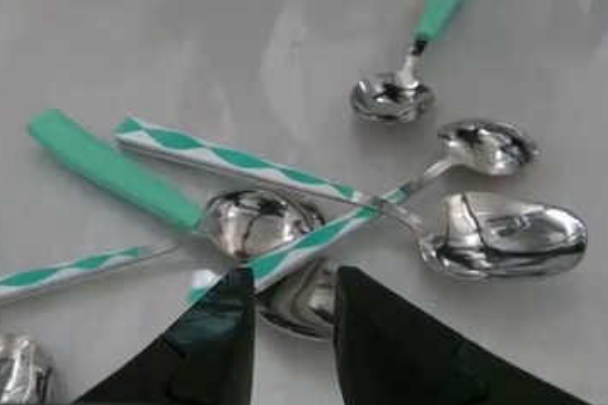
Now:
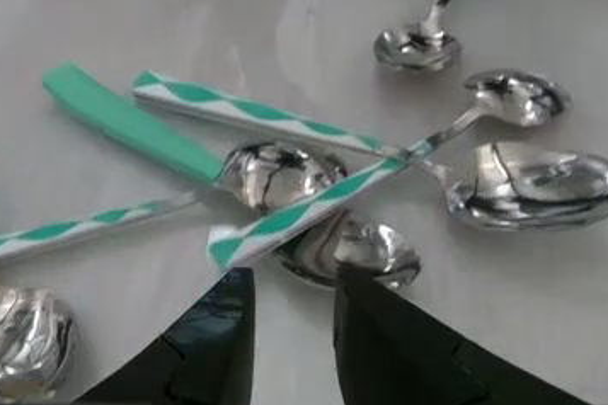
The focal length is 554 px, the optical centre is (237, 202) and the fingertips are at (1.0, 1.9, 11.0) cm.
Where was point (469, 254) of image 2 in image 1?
[441, 300]
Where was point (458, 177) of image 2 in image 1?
[430, 227]
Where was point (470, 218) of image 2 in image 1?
[442, 267]
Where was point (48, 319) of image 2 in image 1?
[28, 368]
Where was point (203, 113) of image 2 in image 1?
[185, 159]
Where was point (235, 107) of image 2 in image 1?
[216, 155]
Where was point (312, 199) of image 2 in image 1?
[291, 247]
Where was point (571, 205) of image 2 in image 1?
[533, 256]
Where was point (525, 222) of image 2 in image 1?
[491, 271]
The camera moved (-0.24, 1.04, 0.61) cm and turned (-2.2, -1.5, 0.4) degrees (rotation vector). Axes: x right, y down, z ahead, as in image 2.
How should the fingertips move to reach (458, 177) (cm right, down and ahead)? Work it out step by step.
In image 1: (430, 227)
Lens distortion: small
Corrected for the turn = (430, 227) rotated by (2.2, 1.5, -0.4) degrees = (446, 204)
Shift in y = 204 - 177 = 27 px
Pixels from centre = 204 - 202 = 2 px
Depth = (focal length × move down - pixels from centre × move ahead) / shift = (554 × 1.04 - 2 × 0.61) / 27 = (576.16 - 1.22) / 27 = 574.94 / 27 = 21.3 cm
Right of the camera = (x - centre x) × depth / focal length = (458 - 237) × 21.3 / 554 = 8.5 cm
Down from the camera = (y - centre y) × depth / focal length = (177 - 202) × 21.3 / 554 = -1.0 cm
Offset = (right, down, depth) - fingertips = (8.5, -1.0, 21.3) - (1.0, 1.9, 11.0) = (7.5, -2.9, 10.3) cm
Is that point where the fingertips would close? no
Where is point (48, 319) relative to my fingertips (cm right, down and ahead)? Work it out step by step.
In image 1: (28, 368)
Lens distortion: small
Corrected for the turn = (28, 368) rotated by (2.2, 1.5, -0.4) degrees = (48, 345)
Shift in y = 345 - 319 = 26 px
Pixels from centre = 345 - 202 = 143 px
Depth = (focal length × move down - pixels from centre × move ahead) / shift = (554 × 1.04 - 143 × 0.61) / 26 = (576.16 - 87.23) / 26 = 488.93 / 26 = 18.8 cm
Right of the camera = (x - centre x) × depth / focal length = (48 - 237) × 18.8 / 554 = -6.4 cm
Down from the camera = (y - centre y) × depth / focal length = (319 - 202) × 18.8 / 554 = 4.0 cm
Offset = (right, down, depth) - fingertips = (-6.4, 4.0, 18.8) - (1.0, 1.9, 11.0) = (-7.4, 2.1, 7.8) cm
Is that point where the fingertips would close? no
